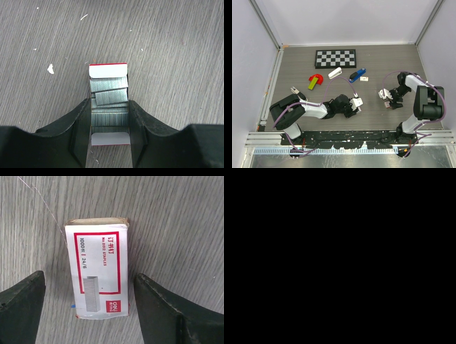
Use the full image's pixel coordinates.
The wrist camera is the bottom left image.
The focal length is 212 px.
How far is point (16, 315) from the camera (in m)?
0.09
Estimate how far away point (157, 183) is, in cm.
12.4
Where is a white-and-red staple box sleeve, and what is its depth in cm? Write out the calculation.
Pixel: (98, 259)
Opposite edges: (70, 270), (127, 267)
Size in pixels = sqrt((127 - 70)**2 + (270 - 267)**2) = 57 px
True size ~ 3.6 cm
Depth = focal length * true size / size in pixels = 212 * 3.6 / 57 = 13.4 cm
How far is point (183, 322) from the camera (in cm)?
6.9
